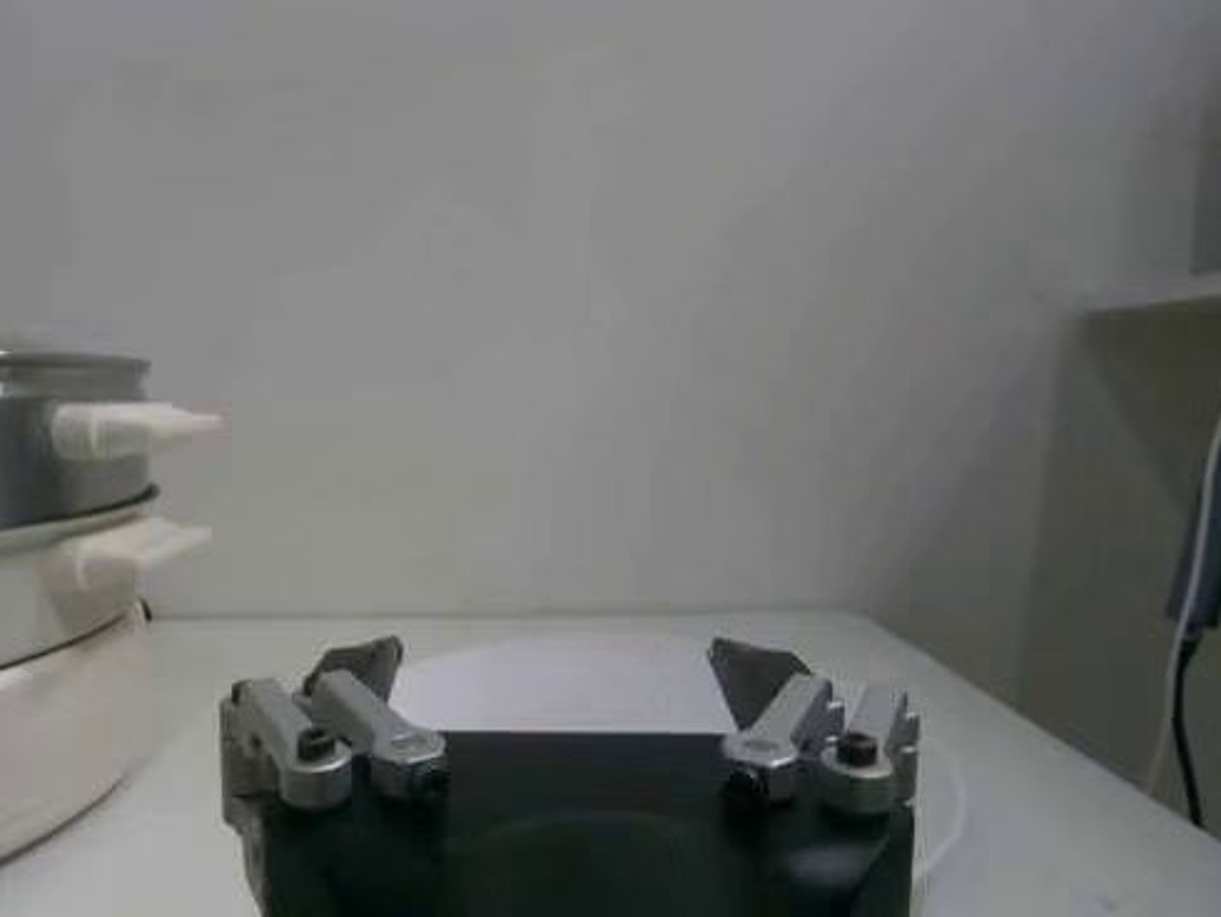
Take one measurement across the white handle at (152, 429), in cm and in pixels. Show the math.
Physical span ≈ 7.6 cm
Edge pixels: (51, 433), (217, 427)
Apparent span = √((217 - 51)² + (433 - 427)²) = 166 px
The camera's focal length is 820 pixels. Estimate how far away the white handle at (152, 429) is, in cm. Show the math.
Distance from the camera = focal length × physical span / apparent span = 820 × 7.6 / 166 = 37.5 cm
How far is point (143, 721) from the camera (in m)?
0.442
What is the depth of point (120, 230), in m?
0.693
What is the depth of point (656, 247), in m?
0.716
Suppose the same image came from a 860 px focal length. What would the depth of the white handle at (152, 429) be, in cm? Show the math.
Distance from the camera = focal length × physical span / apparent span = 860 × 7.6 / 166 = 39.4 cm
